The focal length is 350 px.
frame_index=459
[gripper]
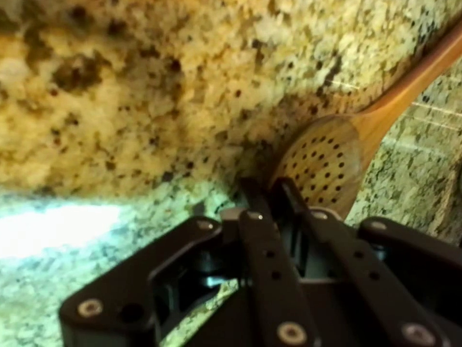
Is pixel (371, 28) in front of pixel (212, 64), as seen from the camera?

No

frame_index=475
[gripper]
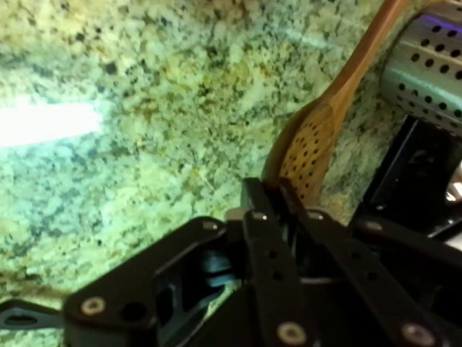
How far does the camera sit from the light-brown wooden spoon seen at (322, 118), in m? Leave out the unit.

0.170

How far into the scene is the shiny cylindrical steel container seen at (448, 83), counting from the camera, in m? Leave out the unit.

0.343

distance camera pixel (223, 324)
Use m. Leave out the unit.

0.080

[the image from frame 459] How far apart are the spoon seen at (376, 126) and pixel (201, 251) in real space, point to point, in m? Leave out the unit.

0.140

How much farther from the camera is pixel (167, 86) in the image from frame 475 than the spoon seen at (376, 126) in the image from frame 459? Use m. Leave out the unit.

0.045

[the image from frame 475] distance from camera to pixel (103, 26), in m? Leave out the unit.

0.201

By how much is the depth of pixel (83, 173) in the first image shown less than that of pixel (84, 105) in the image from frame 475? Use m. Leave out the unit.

0.100

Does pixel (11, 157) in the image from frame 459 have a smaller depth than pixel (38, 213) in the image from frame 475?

Yes

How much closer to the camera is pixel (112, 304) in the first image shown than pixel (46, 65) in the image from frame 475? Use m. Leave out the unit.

0.113

